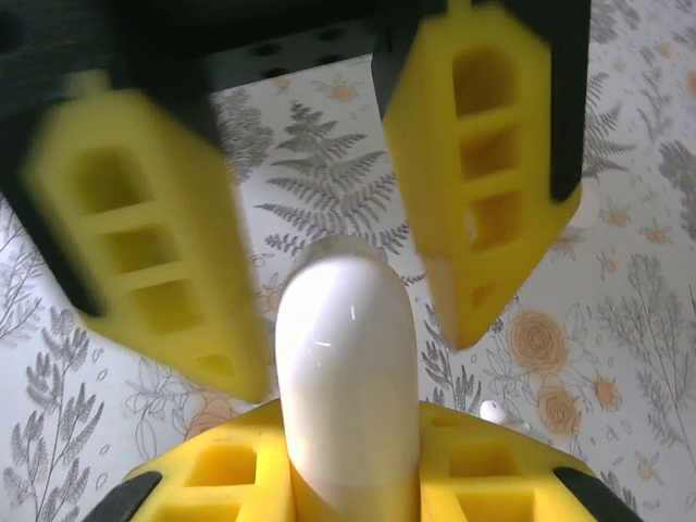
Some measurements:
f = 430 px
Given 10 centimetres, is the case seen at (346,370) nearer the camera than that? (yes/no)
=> Yes
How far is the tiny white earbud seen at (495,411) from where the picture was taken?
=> 23.7 centimetres
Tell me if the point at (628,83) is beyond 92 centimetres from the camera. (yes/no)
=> No
